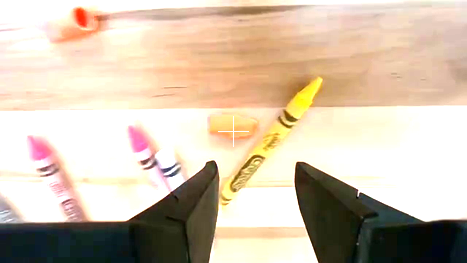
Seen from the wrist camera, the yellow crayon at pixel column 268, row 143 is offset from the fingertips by 0.2 inches right.
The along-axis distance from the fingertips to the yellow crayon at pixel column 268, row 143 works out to 0.6 inches.
